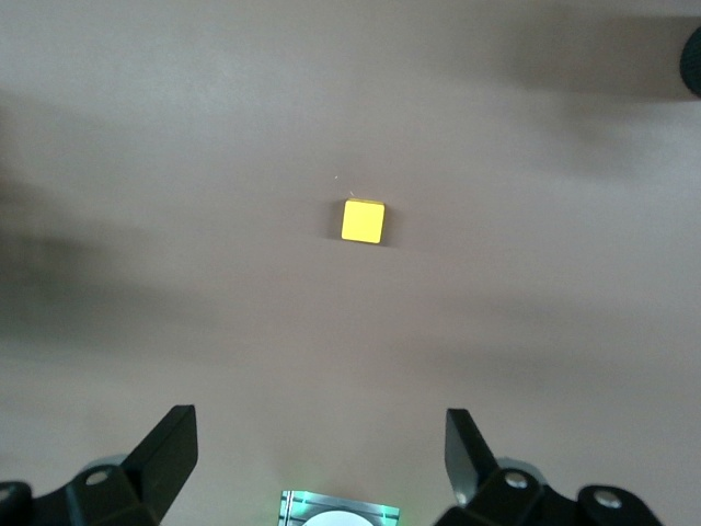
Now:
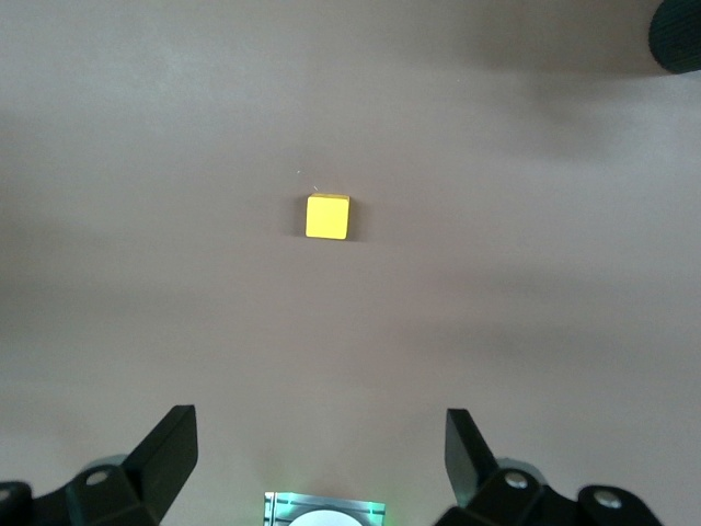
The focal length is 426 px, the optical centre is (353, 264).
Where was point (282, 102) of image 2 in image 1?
[324, 110]
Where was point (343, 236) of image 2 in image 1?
[377, 240]
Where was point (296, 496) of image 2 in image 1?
[311, 496]
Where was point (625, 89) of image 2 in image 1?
[655, 112]
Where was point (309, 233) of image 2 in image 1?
[344, 236]
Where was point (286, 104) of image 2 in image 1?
[329, 112]
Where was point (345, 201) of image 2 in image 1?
[381, 206]
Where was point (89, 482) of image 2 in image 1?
on the gripper
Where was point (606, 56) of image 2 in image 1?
[637, 80]
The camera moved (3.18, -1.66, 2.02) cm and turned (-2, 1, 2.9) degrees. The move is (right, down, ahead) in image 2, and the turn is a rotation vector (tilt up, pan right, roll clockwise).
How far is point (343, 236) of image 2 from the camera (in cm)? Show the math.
In image 1: (377, 240)
Lens distortion: small
Corrected for the turn = (377, 240) rotated by (2, -1, -2.9) degrees = (368, 224)
Shift in x = 368 - 343 = 25 px
Pixels from centre = 368 - 353 = 15 px
Depth = (focal length · move right - pixels from centre · move ahead) / shift = (426 · 3.18 - 15 · 2.02) / 25 = (1354.68 - 30.3) / 25 = 1324.38 / 25 = 53.0 cm
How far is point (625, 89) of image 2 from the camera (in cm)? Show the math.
In image 1: (655, 112)
Lens distortion: small
Corrected for the turn = (655, 112) rotated by (2, -1, -2.9) degrees = (640, 82)
Shift in x = 640 - 625 = 15 px
Pixels from centre = 640 - 353 = 287 px
Depth = (focal length · move right - pixels from centre · move ahead) / shift = (426 · 3.18 - 287 · 2.02) / 15 = (1354.68 - 579.74) / 15 = 774.94 / 15 = 51.7 cm
